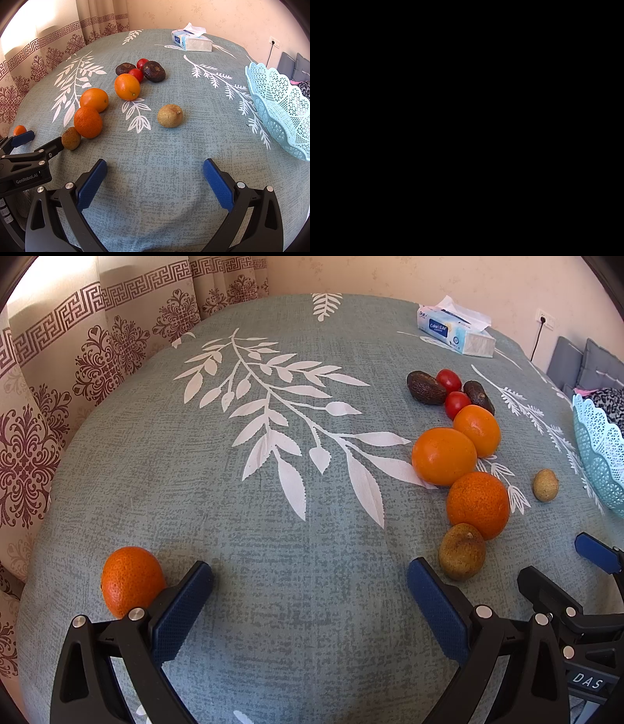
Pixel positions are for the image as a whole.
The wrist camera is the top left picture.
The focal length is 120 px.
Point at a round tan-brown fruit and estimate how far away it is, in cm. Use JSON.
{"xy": [170, 115], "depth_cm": 12.2}
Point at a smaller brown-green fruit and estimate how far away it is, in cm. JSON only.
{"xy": [70, 138], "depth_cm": 11.2}
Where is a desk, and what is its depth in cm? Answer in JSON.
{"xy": [174, 174], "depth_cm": 10.5}
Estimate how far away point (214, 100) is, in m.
0.16
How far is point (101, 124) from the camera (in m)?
0.13
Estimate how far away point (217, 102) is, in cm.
15.9
